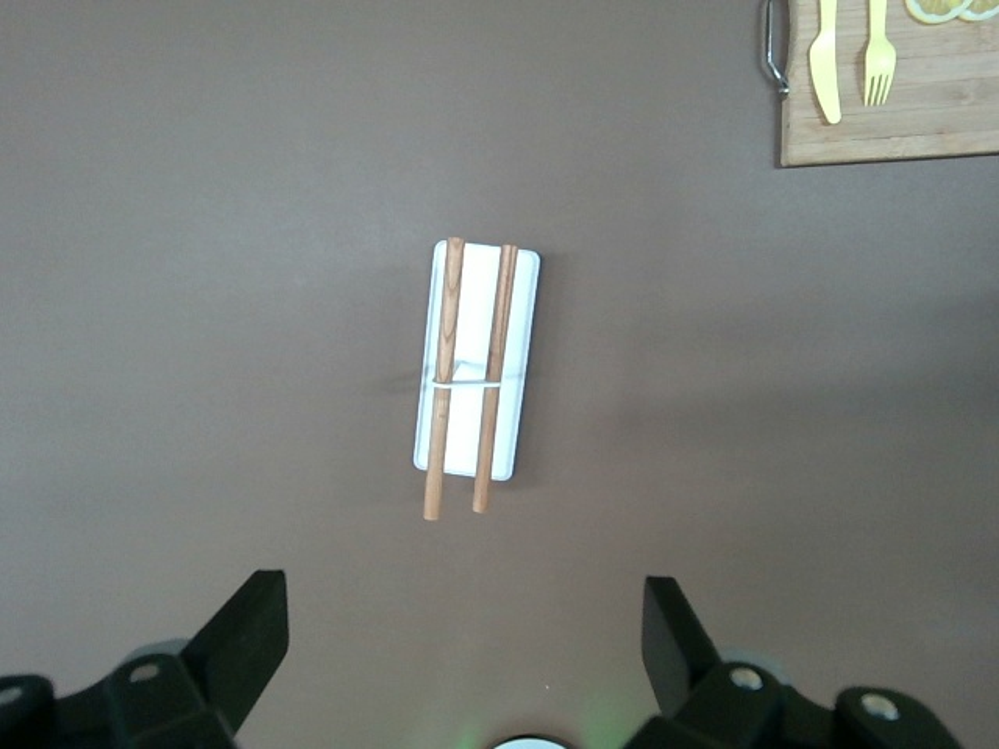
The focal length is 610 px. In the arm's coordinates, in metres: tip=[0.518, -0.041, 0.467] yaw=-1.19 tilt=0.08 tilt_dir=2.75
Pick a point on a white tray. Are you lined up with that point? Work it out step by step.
White tray: at (476, 359)
Where the gripper would land: (518, 377)
Error right in the image ≈ -0.037 m
Error up in the image ≈ 0.026 m
Image right, in the arm's axes = (cos(yaw), sin(yaw)) = (cos(-1.19), sin(-1.19)) = (0.372, -0.928)
Image up, in the arm's axes = (-sin(yaw), cos(yaw)) = (0.928, 0.372)
Move = error right × image right + error up × image up = -0.037 × (0.372, -0.928) + 0.026 × (0.928, 0.372) = (0.010, 0.044) m
Goal = tip + move = (0.518, -0.041) + (0.010, 0.044) = (0.528, 0.003) m
Distance to move = √(0.010² + 0.044²) = 0.045 m
Lined up (within 0.02 m)? 0.045 ≥ 0.02, so no
